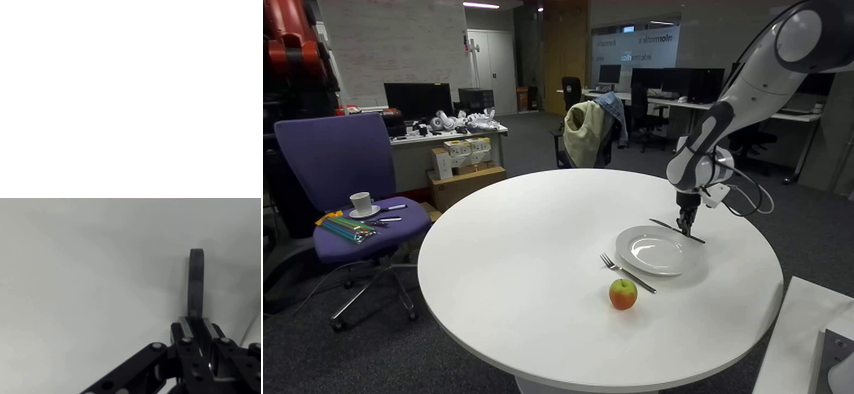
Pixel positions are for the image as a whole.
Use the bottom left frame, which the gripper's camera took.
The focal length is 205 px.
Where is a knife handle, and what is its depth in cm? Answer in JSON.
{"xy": [196, 282], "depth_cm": 15.7}
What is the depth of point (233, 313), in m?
0.17
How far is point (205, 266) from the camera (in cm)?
16.3
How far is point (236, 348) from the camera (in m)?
0.12
